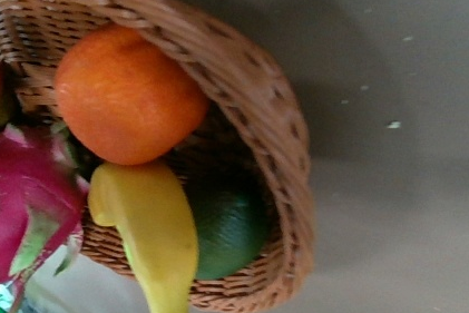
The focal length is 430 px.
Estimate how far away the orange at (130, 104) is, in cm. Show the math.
True span ~ 6.3 cm
Endpoints: (73, 47), (172, 146)
Span in the image = sqrt((172 - 73)**2 + (146 - 47)**2) = 140 px
Depth = focal length * true span / span in the image = 430 * 6.3 / 140 = 19.4 cm
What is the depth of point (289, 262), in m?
0.223
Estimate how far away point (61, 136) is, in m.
0.313
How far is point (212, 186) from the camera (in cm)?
24.1
